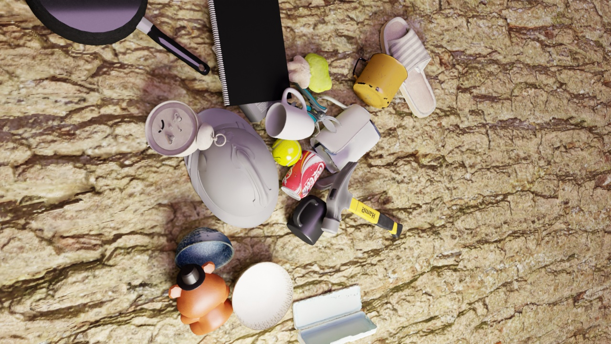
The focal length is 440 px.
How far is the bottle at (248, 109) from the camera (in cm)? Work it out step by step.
Edges: (211, 47), (272, 104)
Actual size ≈ 17.3 cm
Size in the image = √((272 - 211)² + (104 - 47)²) = 83 px
Depth = focal length × actual size / size in the image = 440 × 17.3 / 83 = 91.7 cm
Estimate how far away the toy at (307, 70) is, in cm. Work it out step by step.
Edges: (288, 73), (329, 73)
Actual size ≈ 9.1 cm
Size in the image = 329 - 288 = 41 px
Depth = focal length × actual size / size in the image = 440 × 9.1 / 41 = 97.7 cm
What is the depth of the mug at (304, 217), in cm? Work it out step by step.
Edges: (322, 200), (297, 237)
Actual size ≈ 9.9 cm
Size in the image = √((322 - 297)² + (237 - 200)²) = 45 px
Depth = focal length × actual size / size in the image = 440 × 9.9 / 45 = 96.8 cm
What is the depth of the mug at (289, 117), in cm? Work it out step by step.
Edges: (289, 87), (290, 140)
Actual size ≈ 11.1 cm
Size in the image = √((290 - 289)² + (140 - 87)²) = 53 px
Depth = focal length × actual size / size in the image = 440 × 11.1 / 53 = 92.2 cm
